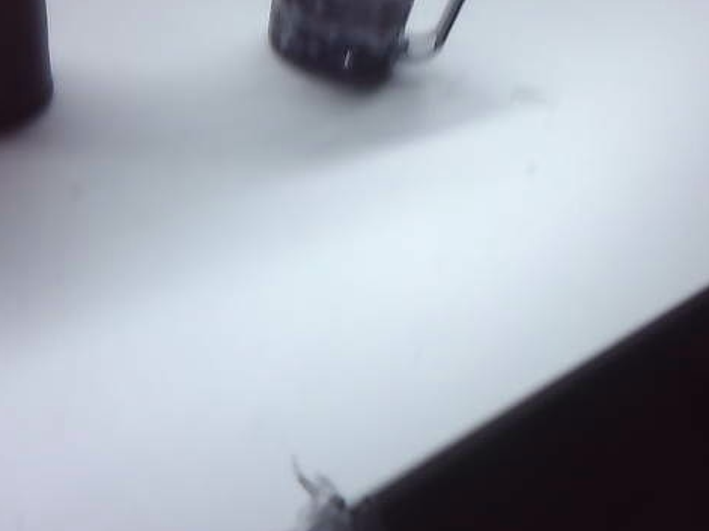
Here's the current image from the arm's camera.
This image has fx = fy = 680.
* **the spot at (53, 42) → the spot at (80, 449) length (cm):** 22
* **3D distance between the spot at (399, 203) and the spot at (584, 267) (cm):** 9
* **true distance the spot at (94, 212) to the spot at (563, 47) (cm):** 35
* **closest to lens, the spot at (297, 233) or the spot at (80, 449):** spot at (80, 449)
